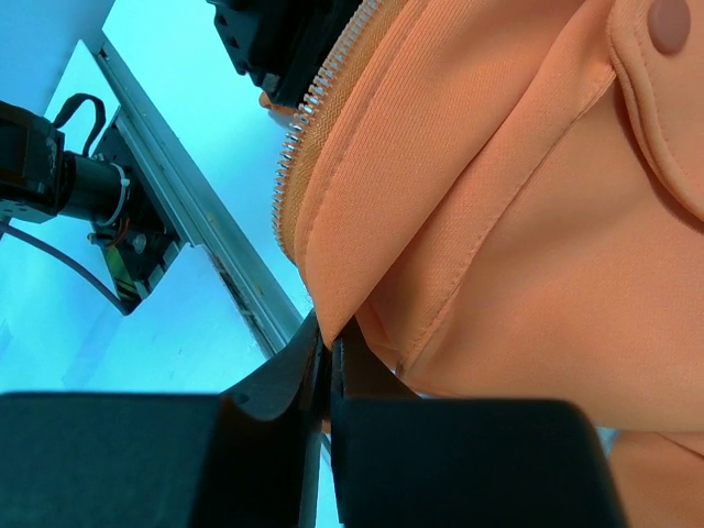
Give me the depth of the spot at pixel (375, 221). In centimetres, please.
11.5 centimetres

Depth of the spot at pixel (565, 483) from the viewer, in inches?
1.2 inches

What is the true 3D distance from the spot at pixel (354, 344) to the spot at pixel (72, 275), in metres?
0.524 metres

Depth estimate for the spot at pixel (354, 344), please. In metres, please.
0.106 metres

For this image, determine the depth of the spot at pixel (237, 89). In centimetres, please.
38.0 centimetres

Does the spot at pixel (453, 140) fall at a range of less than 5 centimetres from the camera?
no

